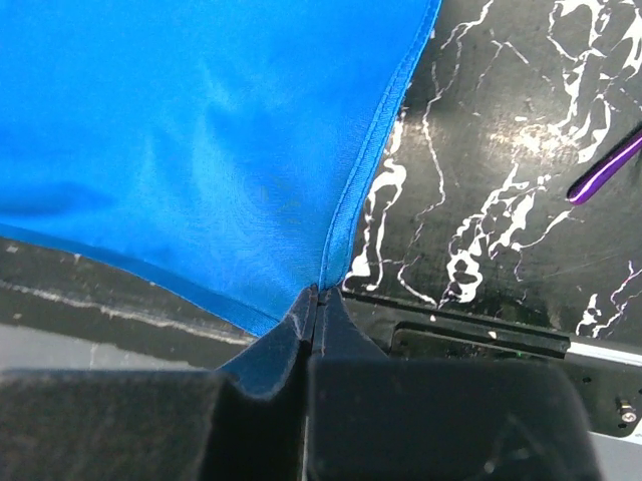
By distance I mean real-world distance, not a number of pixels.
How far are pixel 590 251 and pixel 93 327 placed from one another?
44.9 cm

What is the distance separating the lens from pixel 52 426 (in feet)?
0.102

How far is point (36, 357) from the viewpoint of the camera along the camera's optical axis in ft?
1.646

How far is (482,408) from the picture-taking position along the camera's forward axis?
3.1cm

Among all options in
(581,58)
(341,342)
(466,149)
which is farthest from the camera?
(466,149)

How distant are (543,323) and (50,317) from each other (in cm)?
46.8

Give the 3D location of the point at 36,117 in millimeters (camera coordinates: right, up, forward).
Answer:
(-190, 82, 299)

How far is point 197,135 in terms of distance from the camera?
0.897ft

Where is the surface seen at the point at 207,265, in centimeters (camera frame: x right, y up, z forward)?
(-7.4, -1.6, 28.6)

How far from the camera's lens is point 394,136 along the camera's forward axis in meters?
0.277

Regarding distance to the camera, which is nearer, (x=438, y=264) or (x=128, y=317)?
(x=438, y=264)

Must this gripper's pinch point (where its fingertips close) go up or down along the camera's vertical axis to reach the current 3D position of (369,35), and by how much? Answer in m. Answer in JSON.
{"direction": "up", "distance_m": 0.127}

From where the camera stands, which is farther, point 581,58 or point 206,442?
point 581,58

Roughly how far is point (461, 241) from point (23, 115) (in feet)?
1.017

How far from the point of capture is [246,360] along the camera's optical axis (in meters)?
0.084

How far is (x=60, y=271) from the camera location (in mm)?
423

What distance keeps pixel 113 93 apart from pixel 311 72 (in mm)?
133

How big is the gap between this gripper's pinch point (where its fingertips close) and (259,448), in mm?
98

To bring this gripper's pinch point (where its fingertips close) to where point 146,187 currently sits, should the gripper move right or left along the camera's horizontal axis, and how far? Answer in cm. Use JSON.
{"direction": "left", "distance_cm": 11.3}

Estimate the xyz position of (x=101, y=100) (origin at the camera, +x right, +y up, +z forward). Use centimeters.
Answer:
(-14.1, 9.0, 28.6)

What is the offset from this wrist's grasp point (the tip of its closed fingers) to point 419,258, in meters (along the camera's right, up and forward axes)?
(0.073, 0.006, 0.165)

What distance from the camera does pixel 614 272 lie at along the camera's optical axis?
0.280 m

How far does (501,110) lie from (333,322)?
204 millimetres

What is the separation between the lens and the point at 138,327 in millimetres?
429

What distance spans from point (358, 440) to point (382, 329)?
1.100ft

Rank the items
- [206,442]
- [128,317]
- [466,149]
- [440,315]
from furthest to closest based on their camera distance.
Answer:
[128,317], [440,315], [466,149], [206,442]

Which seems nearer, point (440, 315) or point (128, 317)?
point (440, 315)
